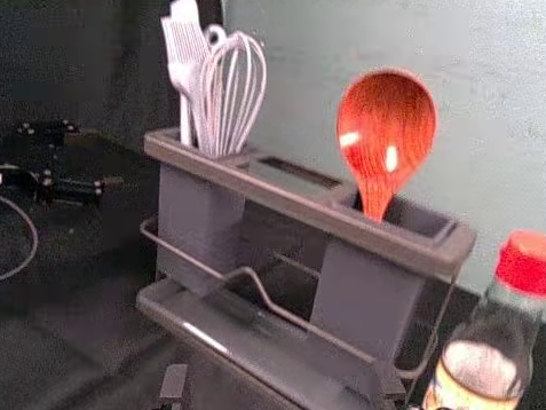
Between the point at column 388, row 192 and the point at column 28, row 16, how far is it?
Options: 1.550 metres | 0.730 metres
0.730 metres

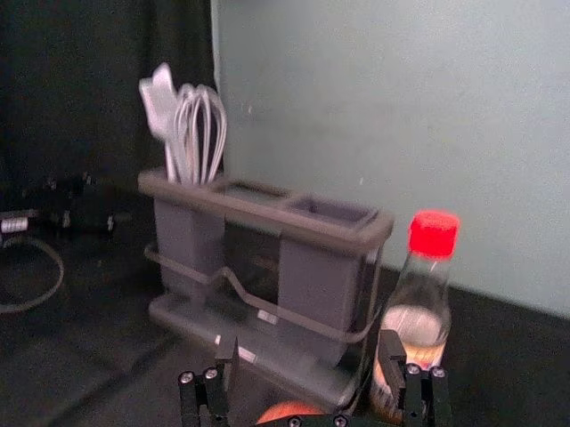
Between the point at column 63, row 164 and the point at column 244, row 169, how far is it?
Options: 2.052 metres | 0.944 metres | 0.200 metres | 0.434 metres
0.434 metres

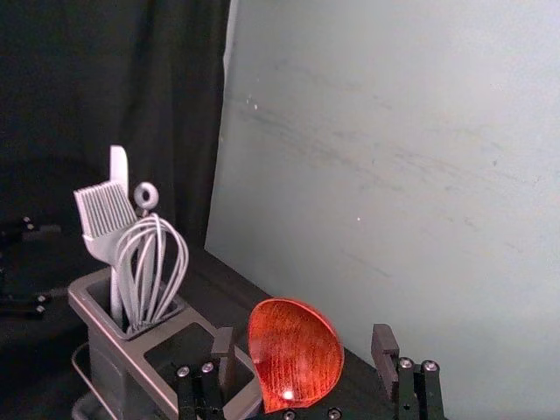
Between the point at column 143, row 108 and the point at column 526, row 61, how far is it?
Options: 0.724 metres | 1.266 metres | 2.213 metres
0.724 metres

